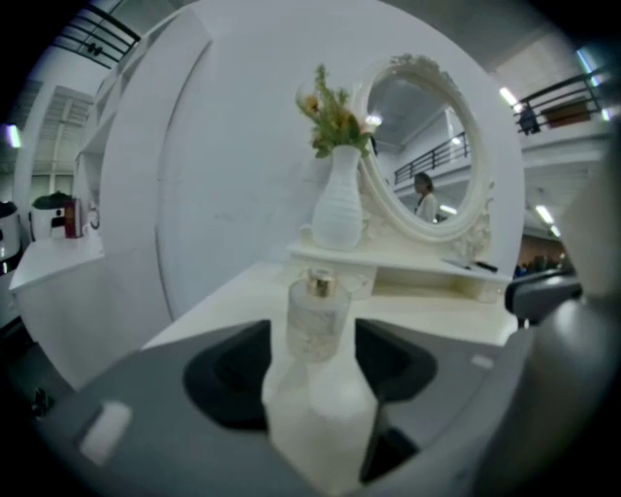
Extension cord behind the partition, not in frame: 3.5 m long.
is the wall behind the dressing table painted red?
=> No, it's white
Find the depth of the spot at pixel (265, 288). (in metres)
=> 0.281 m
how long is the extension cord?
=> The extension cord is 3.5 m long.
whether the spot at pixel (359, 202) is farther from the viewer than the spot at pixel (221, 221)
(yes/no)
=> no
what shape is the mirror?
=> The mirror is oval.
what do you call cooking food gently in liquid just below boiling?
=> Simmering
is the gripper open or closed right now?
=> Open
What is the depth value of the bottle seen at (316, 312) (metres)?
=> 0.121 m
